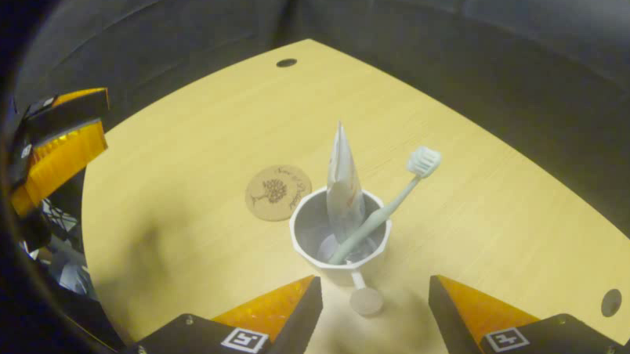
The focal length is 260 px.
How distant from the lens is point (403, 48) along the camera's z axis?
520mm

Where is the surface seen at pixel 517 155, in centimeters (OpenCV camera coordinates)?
(30.9, -4.2, 30.9)

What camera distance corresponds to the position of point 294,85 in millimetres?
515

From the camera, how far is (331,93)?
0.48m

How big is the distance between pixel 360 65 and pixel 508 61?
327 millimetres

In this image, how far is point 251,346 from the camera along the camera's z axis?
2.67 inches

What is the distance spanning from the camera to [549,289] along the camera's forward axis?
16.5 centimetres

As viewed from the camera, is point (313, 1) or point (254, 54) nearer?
point (313, 1)

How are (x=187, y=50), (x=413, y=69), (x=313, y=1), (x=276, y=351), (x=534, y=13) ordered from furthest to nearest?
(x=187, y=50), (x=313, y=1), (x=413, y=69), (x=534, y=13), (x=276, y=351)

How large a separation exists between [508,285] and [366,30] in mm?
727

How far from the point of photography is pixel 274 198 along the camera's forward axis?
0.34 meters

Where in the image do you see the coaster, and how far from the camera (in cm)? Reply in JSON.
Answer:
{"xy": [277, 192], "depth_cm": 34.8}

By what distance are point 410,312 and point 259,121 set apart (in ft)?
1.34

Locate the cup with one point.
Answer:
(341, 240)

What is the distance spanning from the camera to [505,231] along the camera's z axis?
9.24 inches

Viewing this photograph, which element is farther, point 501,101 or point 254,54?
point 254,54

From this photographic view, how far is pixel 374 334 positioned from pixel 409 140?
304 mm

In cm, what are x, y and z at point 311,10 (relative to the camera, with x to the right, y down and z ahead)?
(-5.2, -65.7, 73.4)

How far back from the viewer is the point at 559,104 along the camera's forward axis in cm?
25.2
